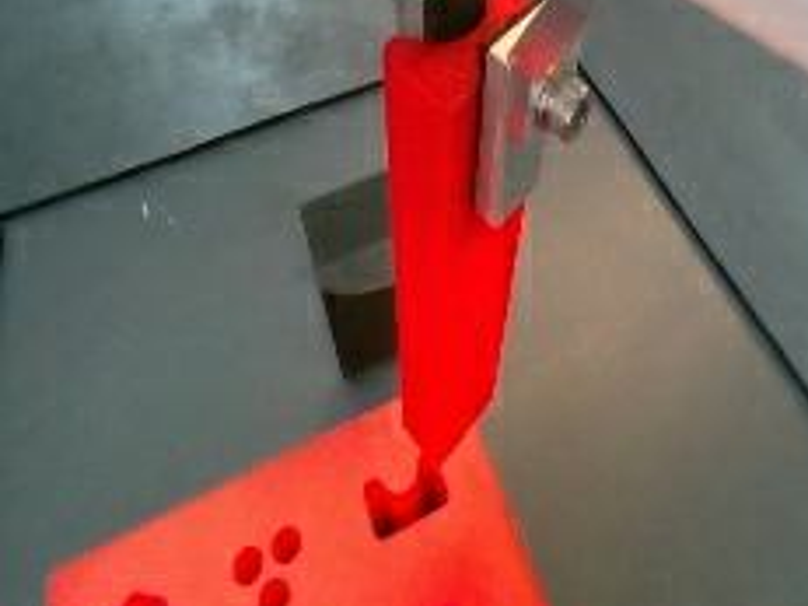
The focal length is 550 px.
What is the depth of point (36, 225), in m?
0.471
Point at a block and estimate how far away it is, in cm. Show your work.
Location: (285, 590)
Endpoints: (78, 558), (522, 558)
Apparent span = 522 - 78 = 444 px
True span: about 22.9 cm
Distance = focal length * true span / apparent span = 550 * 22.9 / 444 = 28.4 cm
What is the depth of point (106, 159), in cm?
49.0
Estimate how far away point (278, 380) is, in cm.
38.7
